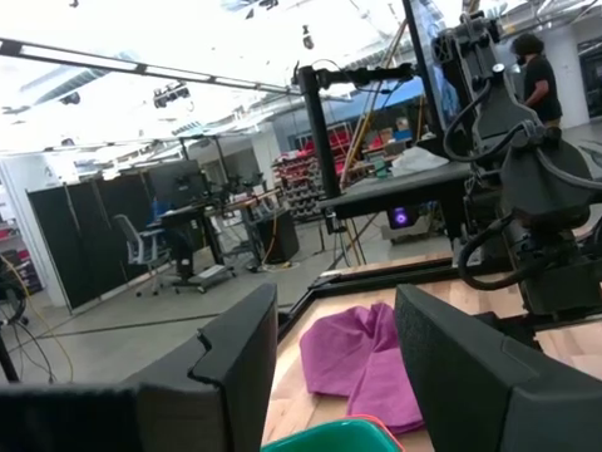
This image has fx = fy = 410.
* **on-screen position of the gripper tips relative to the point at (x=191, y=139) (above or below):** Below.
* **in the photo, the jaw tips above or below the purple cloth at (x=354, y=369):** Above.
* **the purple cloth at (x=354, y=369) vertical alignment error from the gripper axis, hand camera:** Down: 280 millimeters.
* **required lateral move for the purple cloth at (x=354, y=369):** Right.
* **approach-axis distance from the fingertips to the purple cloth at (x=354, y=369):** 319 millimeters.
